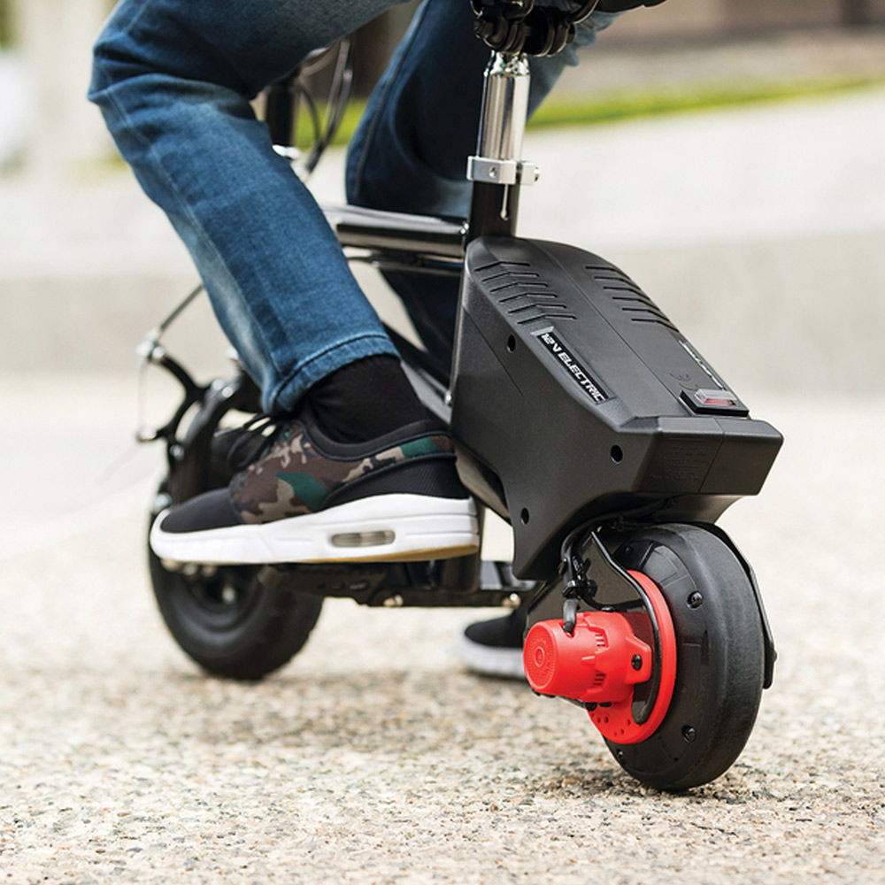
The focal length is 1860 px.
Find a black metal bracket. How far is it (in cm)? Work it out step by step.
Pixel: (404, 581)
Endpoints: (258, 576), (534, 587)
Apparent size = √((534 − 258)² + (587 − 576)²) = 276 px
Real size ≈ 25.2 cm
Distance from the camera = focal length × real size / apparent size = 1860 × 25.2 / 276 = 169.8 cm
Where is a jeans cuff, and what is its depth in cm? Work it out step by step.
Pixel: (323, 368)
Endpoints: (261, 405), (387, 336)
Apparent size = √((387 − 261)² + (405 − 336)²) = 144 px
Real size ≈ 12.4 cm
Distance from the camera = focal length × real size / apparent size = 1860 × 12.4 / 144 = 160.2 cm
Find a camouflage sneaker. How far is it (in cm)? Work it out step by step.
Pixel: (328, 504)
Endpoints: (153, 526), (464, 488)
Apparent size = √((464 − 153)² + (526 − 488)²) = 313 px
Real size ≈ 27.1 cm
Distance from the camera = focal length × real size / apparent size = 1860 × 27.1 / 313 = 161.0 cm
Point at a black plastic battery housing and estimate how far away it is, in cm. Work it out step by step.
Pixel: (588, 401)
Endpoints: (463, 292), (718, 515)
Apparent size = √((718 − 463)² + (515 − 292)²) = 339 px
Real size ≈ 27.3 cm
Distance from the camera = focal length × real size / apparent size = 1860 × 27.3 / 339 = 149.8 cm
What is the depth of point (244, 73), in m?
1.689
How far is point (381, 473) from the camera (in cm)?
159.2
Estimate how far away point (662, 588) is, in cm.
142.7
